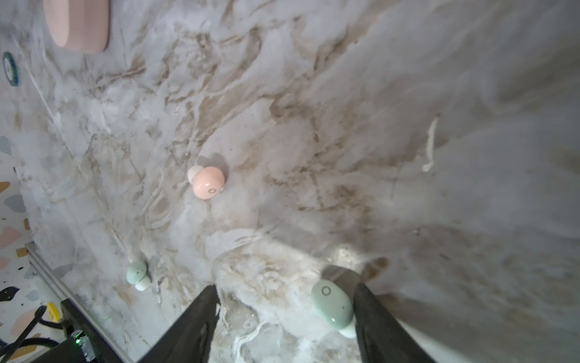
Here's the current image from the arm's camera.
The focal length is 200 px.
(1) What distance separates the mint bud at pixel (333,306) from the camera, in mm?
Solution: 97 mm
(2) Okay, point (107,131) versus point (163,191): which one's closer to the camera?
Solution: point (163,191)
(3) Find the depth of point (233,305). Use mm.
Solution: 147 mm
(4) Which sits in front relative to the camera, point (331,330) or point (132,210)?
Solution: point (331,330)
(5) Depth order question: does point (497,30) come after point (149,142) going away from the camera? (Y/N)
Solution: N
